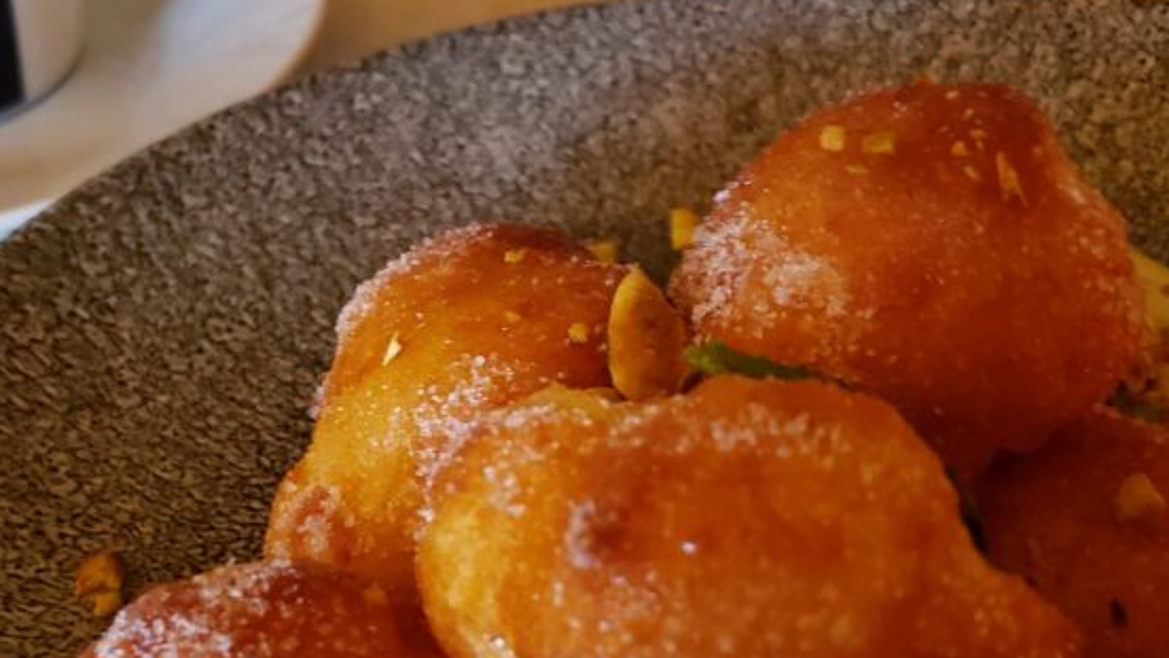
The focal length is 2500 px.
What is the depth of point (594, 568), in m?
0.237
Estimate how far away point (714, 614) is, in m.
0.235
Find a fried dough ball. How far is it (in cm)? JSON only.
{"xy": [738, 606], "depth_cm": 23.4}
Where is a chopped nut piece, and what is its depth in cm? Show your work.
Pixel: (644, 341)
Edges: (638, 271), (651, 396)
Span in the image = √((651 - 638)² + (396 - 271)²) = 126 px
Physical span ≈ 1.4 cm
Distance = focal length · physical span / span in the image = 2500 · 1.4 / 126 = 27.8 cm
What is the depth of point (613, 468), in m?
0.240
